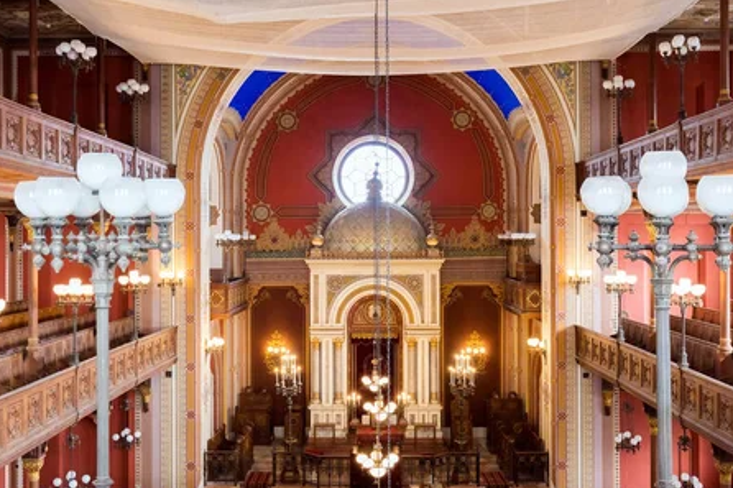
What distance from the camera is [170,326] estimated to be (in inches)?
740

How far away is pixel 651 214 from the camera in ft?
15.7

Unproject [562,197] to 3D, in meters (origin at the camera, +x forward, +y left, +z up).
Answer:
(18.76, -4.44, 1.04)

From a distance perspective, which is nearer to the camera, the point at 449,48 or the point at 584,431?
the point at 449,48

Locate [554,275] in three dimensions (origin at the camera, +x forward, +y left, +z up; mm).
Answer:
(18890, -4290, -713)

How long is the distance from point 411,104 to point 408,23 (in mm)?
12959

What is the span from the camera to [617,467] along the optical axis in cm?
1872

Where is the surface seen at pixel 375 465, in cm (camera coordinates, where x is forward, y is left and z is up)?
(1288, -14, -347)

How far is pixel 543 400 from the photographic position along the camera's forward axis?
66.7 feet

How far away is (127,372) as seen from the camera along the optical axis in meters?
15.9

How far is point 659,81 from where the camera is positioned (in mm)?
19254

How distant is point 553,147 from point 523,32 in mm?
7619

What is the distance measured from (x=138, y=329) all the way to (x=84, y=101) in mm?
5614

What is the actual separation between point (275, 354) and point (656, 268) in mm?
20397

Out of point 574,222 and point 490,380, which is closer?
point 574,222

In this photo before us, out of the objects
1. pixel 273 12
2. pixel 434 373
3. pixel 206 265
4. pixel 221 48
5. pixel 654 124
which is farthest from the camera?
pixel 434 373

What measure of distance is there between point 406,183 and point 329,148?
2.55 metres

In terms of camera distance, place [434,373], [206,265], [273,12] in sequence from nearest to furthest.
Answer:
[273,12] < [206,265] < [434,373]

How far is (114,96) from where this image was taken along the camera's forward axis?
19.4m

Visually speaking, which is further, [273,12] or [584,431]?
[584,431]

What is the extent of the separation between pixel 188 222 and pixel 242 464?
6410mm

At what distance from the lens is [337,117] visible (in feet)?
81.1

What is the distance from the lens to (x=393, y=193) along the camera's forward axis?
24996 mm
